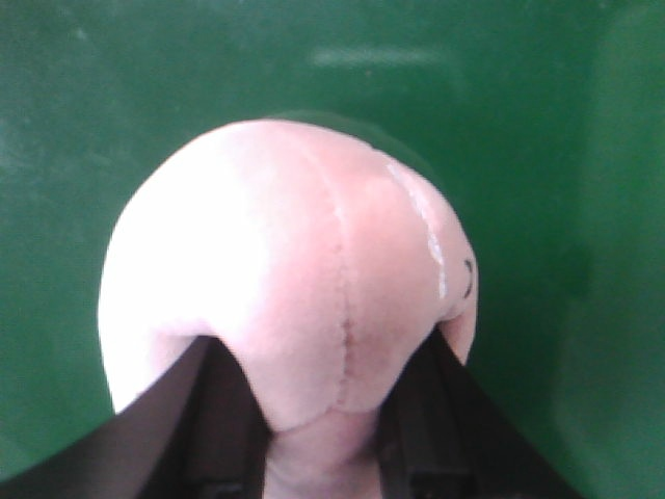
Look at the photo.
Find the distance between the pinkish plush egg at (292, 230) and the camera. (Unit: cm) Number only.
8.2
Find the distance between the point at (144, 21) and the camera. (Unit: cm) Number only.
13.1
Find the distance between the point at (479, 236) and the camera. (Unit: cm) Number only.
14.8
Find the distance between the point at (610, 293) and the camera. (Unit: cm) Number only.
14.8
